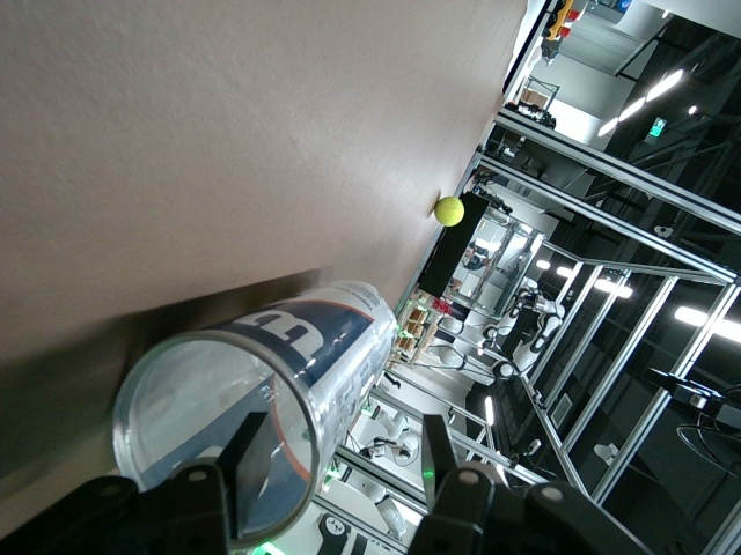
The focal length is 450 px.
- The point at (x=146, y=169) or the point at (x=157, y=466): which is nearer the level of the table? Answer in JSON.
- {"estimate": "point at (x=146, y=169)"}
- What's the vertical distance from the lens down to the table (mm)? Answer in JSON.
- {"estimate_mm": 78}
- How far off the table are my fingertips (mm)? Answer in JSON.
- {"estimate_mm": 78}
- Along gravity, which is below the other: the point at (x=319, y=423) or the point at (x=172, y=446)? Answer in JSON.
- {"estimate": "point at (x=172, y=446)"}
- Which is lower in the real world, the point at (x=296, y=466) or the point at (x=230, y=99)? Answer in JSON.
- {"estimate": "point at (x=230, y=99)"}
